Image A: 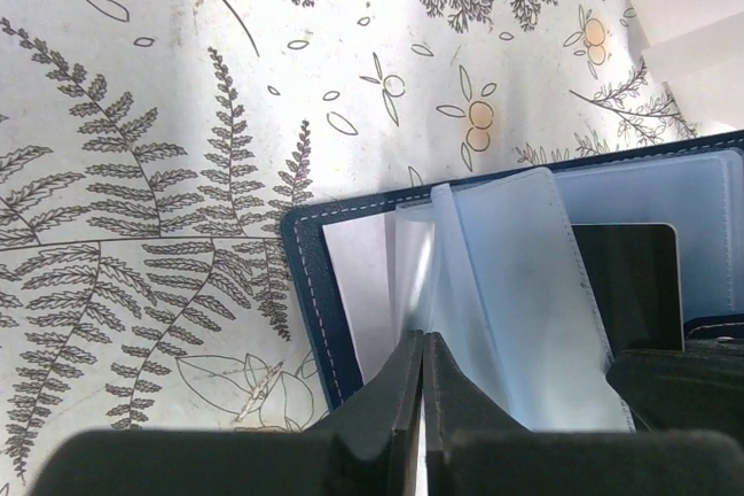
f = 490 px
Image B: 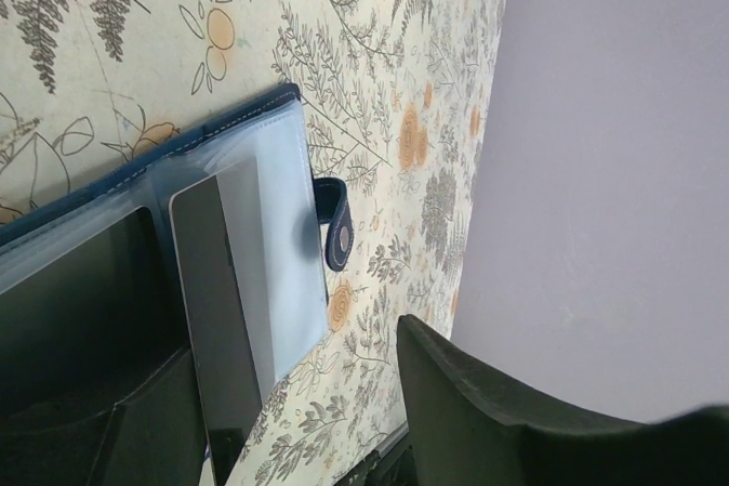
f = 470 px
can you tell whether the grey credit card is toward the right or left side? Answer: Left.
